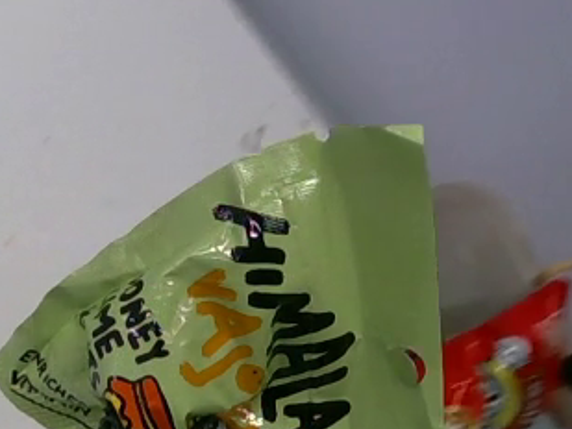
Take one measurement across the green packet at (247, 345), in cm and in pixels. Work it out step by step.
Physical size ~ 8.8 cm
Opposite edges: (4, 345), (439, 345)
Apparent size = 439 - 4 = 435 px
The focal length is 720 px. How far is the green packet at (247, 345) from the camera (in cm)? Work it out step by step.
Depth = focal length * physical size / apparent size = 720 * 8.8 / 435 = 14.6 cm
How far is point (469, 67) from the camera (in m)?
0.681
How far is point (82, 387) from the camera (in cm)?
14.3
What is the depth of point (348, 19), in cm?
76.6
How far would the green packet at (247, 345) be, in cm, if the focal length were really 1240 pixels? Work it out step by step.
Depth = focal length * physical size / apparent size = 1240 * 8.8 / 435 = 25.1 cm
